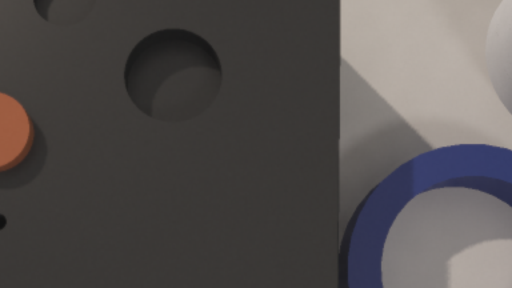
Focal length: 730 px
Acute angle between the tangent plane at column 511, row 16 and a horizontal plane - 88°
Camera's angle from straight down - 14°
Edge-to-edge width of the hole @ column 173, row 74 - 3.3 cm
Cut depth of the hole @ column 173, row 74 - 1.1 cm
